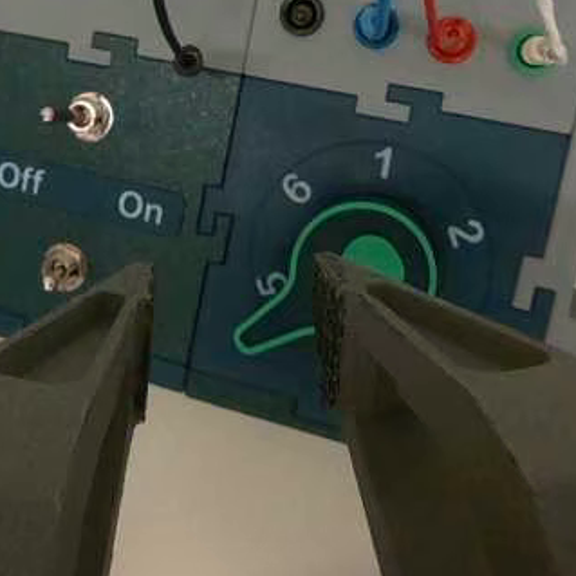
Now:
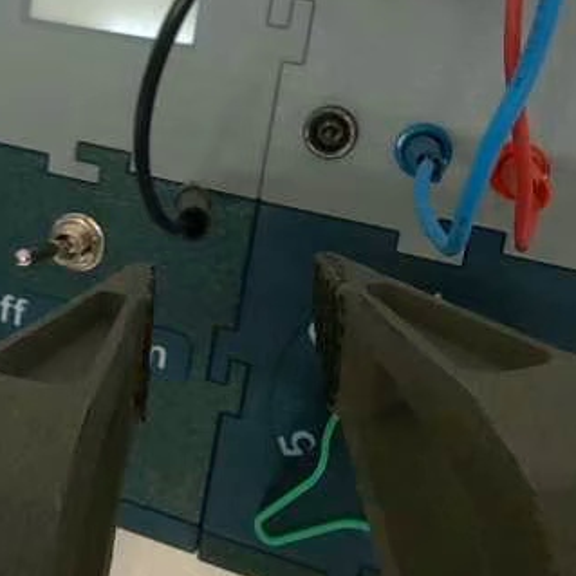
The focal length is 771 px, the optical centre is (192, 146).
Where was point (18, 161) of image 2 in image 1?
[43, 50]
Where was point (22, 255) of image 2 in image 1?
[46, 112]
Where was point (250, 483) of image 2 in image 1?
[231, 321]
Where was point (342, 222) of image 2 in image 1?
[310, 90]
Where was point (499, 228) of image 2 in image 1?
[437, 88]
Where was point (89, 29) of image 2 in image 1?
out of view
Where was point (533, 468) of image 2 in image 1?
on the gripper
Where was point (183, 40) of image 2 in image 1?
out of view
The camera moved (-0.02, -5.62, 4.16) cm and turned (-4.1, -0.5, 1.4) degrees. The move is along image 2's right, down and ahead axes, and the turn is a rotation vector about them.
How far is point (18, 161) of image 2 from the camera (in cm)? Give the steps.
In image 1: (43, 50)
Lens distortion: small
Corrected for the turn = (43, 50) rotated by (4.1, 0.5, -1.4) degrees = (45, -3)
Parallax in y = -3 - 161 = -164 px
Pixels from centre = -3 - 146 = -149 px
Depth = (focal length * move down - pixels from centre * move ahead) / parallax = (771 * (-5.62) - (-149) * 4.16) / (-164) = (-4333.02 - (-619.84)) / (-164) = -3713.18 / (-164) = 22.6 cm
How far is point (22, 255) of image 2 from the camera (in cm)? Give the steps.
In image 1: (46, 112)
Lens distortion: small
Corrected for the turn = (46, 112) rotated by (4.1, 0.5, -1.4) degrees = (51, 60)
Parallax in y = 60 - 255 = -195 px
Pixels from centre = 60 - 146 = -86 px
Depth = (focal length * move down - pixels from centre * move ahead) / parallax = (771 * (-5.62) - (-86) * 4.16) / (-195) = (-4333.02 - (-357.76)) / (-195) = -3975.26 / (-195) = 20.4 cm
